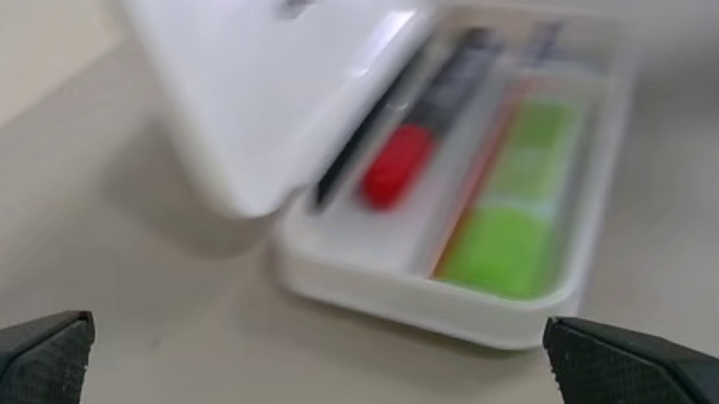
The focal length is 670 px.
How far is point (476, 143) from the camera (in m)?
0.22
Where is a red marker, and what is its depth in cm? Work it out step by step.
Position in the image: (405, 155)
Opposite edges: (413, 105), (447, 130)
Size in pixels = √((447 - 413)² + (130 - 105)²) = 42 px
Actual size ≈ 1.4 cm
Distance from the camera = focal length × actual size / size in pixels = 670 × 1.4 / 42 = 22.3 cm
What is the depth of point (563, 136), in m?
0.22
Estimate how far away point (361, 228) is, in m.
0.19
